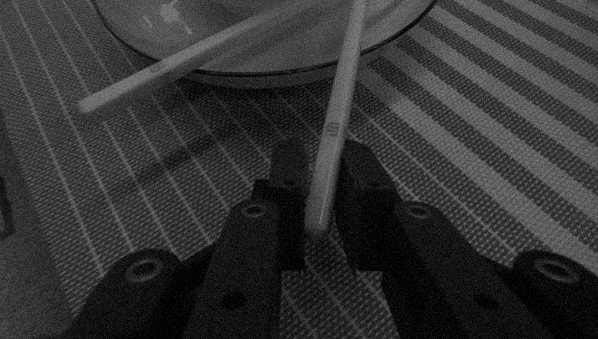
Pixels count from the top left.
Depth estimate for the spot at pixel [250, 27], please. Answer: About 0.120 m.
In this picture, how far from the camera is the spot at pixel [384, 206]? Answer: About 0.078 m.
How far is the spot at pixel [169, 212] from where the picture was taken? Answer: About 0.124 m.
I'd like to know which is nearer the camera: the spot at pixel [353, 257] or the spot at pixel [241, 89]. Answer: The spot at pixel [353, 257].
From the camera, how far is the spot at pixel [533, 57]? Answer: About 0.161 m.
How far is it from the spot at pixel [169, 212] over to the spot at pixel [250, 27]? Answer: About 0.081 m.
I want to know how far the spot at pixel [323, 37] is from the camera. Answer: About 0.166 m.
